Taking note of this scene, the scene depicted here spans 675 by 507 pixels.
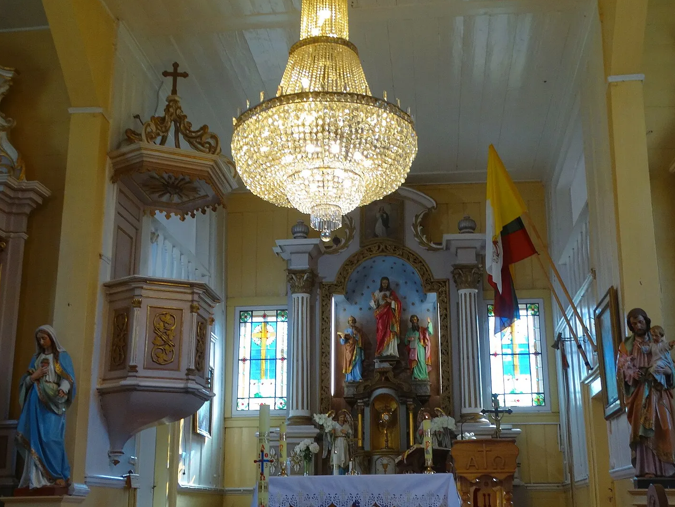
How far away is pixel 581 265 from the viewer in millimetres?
9752

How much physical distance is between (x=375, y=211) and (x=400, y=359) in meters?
2.07

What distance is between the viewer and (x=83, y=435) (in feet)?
22.8

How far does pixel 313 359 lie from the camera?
1084cm

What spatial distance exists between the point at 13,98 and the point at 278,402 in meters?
5.24

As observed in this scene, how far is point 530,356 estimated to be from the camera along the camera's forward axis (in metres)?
11.2

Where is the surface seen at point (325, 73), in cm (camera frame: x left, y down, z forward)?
(8, -125, 604)

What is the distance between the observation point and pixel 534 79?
9.42m

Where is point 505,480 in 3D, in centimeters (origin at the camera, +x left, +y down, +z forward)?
(-143, 194, 734)

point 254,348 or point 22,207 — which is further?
point 254,348

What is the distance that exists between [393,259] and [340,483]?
4.99 meters

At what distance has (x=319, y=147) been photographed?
572 cm

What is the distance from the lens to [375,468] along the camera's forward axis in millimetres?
10074

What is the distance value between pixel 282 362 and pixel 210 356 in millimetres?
1153

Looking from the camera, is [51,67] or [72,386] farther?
[51,67]

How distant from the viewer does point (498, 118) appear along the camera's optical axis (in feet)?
33.9

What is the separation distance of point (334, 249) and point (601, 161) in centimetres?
461

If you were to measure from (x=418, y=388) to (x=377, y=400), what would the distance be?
1.73 ft

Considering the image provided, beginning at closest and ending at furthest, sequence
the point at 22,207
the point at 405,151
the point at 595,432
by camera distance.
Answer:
the point at 405,151
the point at 22,207
the point at 595,432

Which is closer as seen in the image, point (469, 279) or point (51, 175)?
point (51, 175)

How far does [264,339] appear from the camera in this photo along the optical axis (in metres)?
11.6

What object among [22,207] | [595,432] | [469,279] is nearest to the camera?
[22,207]

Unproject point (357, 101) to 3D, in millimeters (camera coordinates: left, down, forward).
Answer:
(-133, -999, 5702)
